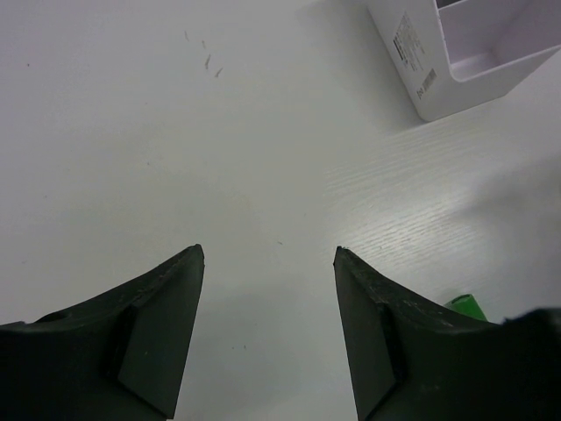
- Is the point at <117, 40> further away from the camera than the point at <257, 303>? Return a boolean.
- True
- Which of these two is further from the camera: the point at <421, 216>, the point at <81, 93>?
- The point at <81, 93>
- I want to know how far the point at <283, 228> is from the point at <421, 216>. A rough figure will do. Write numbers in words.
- Twelve centimetres
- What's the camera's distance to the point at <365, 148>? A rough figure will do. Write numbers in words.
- Thirty-two centimetres
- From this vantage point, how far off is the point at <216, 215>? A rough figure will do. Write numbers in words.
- Thirty-one centimetres
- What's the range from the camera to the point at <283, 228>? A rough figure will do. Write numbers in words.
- Thirty-one centimetres
